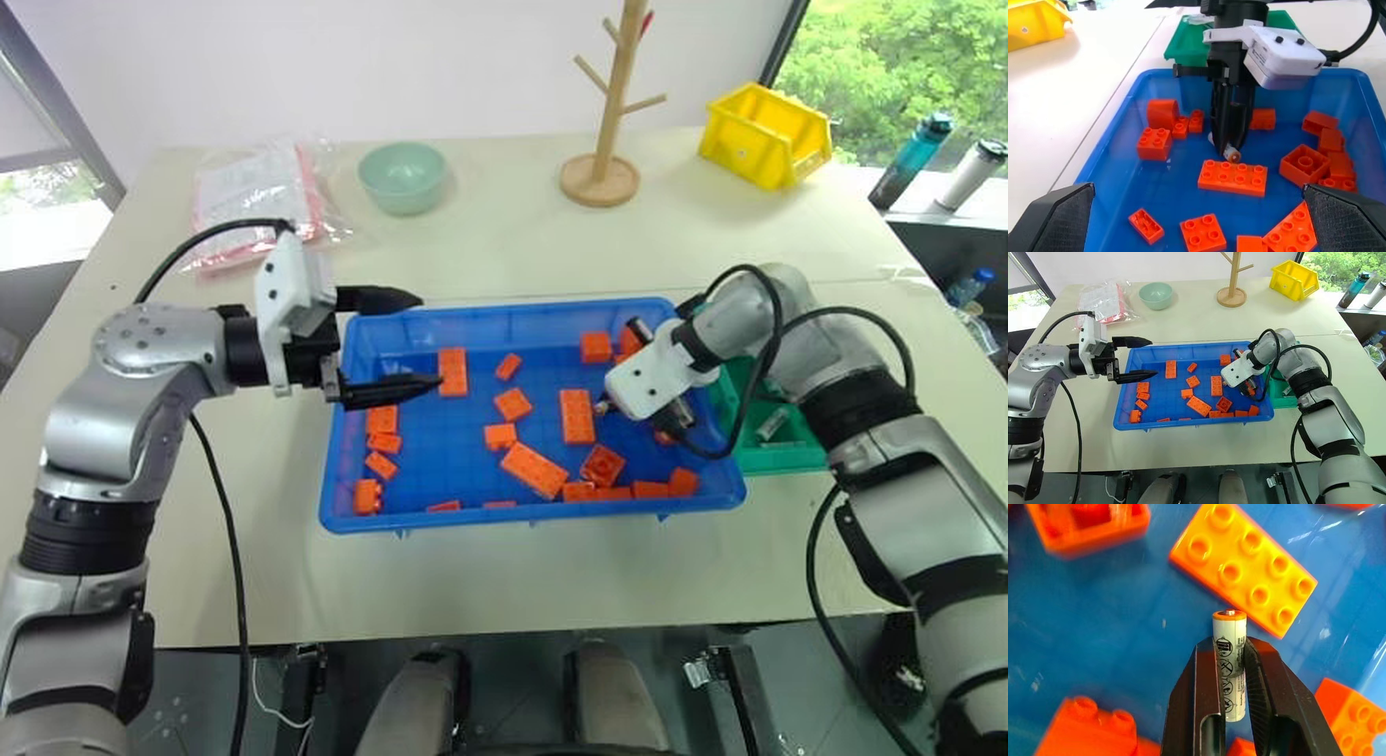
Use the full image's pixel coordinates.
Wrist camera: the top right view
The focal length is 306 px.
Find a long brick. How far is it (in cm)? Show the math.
Pixel: (1232, 177)
Edges: (1200, 173), (1265, 182)
Span in pixels = √((1265 - 1200)² + (182 - 173)²) = 66 px
Physical span ≈ 6.0 cm
Distance from the camera = focal length × physical span / span in pixels = 306 × 6.0 / 66 = 27.8 cm
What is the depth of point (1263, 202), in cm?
26.8
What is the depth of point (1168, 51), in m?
0.35
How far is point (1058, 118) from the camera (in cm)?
43.2
